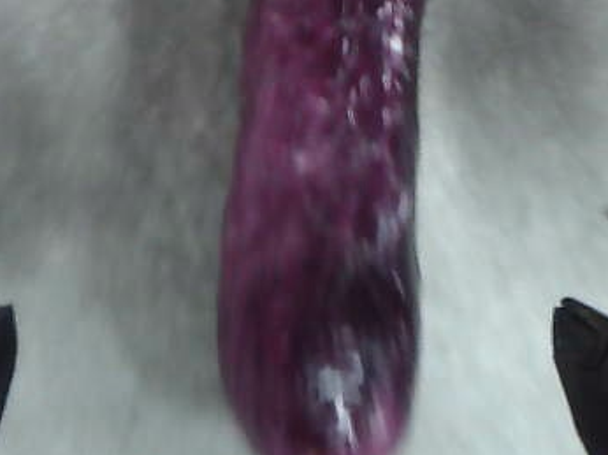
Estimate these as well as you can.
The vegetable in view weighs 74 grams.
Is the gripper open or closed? It is open.
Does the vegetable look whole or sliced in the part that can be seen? Whole
Is it the eggplant at 336,150 or the spot at 424,394 that's farther from the camera? the spot at 424,394
Depth to the spot at 325,85, please. (Unit: cm) Roughly is fine. 15cm
Tell me how far it is between the spot at 424,394 and the eggplant at 336,150. (Unit: cm) Roughly is fine. 7cm
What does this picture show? A blurry close-up of a long, shiny purple eggplant on a pale grey surface, with a dark gripper finger at each side of the view.
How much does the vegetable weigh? 74 grams
Depth of the spot at 143,429 from the viewer? (Unit: cm) Roughly is fine. 19cm
